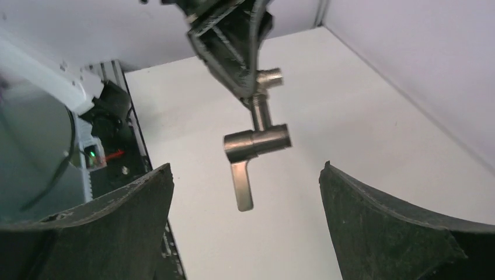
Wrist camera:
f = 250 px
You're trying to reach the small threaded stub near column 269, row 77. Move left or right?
right
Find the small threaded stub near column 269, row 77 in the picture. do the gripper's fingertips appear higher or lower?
lower
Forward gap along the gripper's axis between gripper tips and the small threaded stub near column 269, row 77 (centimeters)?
13.0
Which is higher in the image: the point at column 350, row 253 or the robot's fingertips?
the robot's fingertips
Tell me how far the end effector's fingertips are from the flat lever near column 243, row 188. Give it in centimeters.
10.2
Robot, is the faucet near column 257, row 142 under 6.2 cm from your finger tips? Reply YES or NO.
NO
